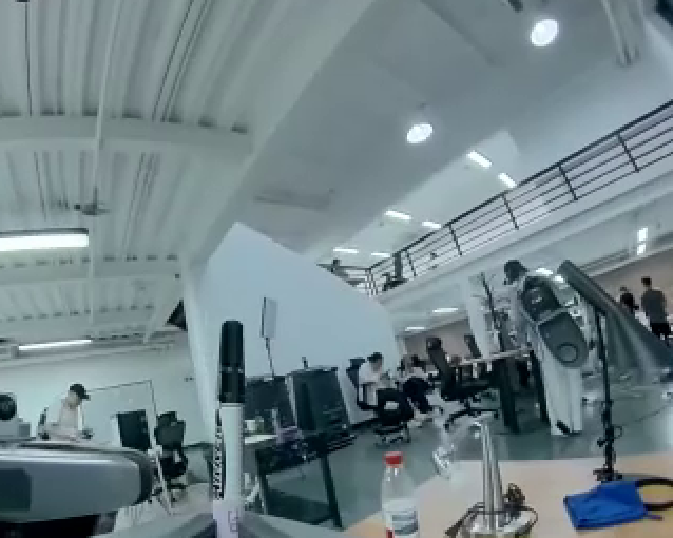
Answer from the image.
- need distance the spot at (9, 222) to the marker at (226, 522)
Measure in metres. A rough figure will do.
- 3.10 metres
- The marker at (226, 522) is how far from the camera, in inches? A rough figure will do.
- 3 inches
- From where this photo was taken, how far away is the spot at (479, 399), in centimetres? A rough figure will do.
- 354 centimetres
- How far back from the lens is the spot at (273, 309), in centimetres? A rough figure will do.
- 333 centimetres
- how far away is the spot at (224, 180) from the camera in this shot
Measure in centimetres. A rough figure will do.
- 246 centimetres
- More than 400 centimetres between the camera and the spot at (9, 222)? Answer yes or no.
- no
